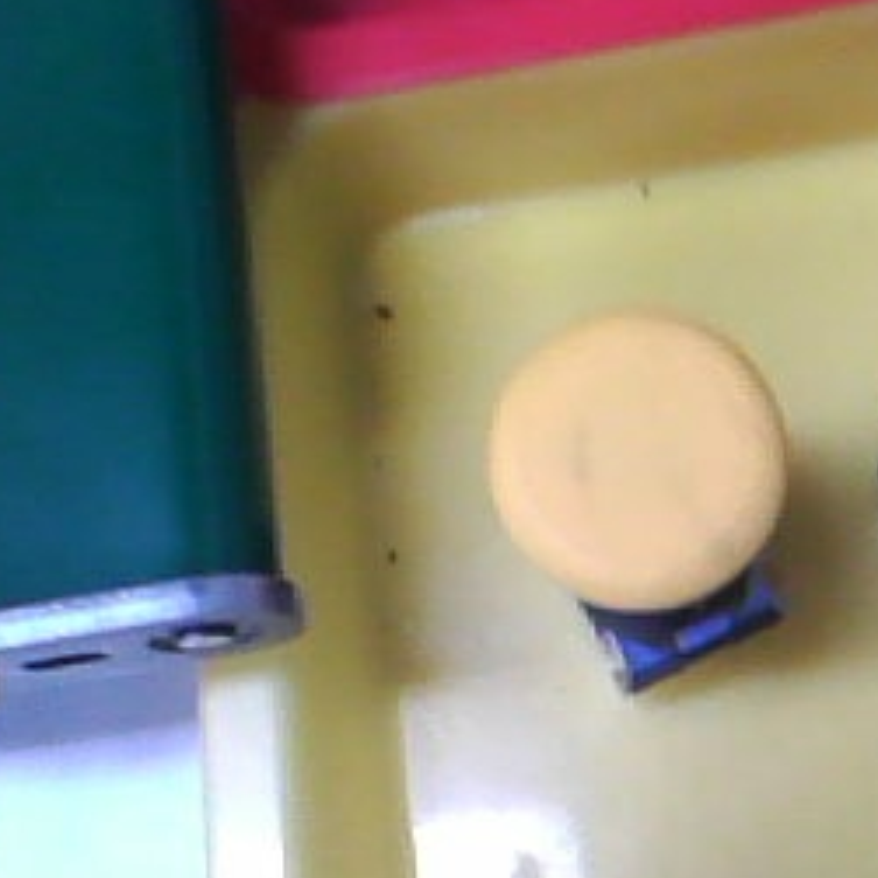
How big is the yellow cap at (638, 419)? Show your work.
Physical span ≈ 3.7 cm
Opposite edges: (638, 313), (638, 610)
Span in the image = 610 − 313 = 297 px
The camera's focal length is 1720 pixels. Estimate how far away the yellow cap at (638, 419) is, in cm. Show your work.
Depth = focal length × physical span ÷ span in the image = 1720 × 3.7 ÷ 297 = 21.4 cm
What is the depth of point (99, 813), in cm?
28.2
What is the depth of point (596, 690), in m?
0.276
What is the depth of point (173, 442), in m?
0.232
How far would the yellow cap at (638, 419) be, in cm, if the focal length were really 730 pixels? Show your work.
Depth = focal length × physical span ÷ span in the image = 730 × 3.7 ÷ 297 = 9.1 cm
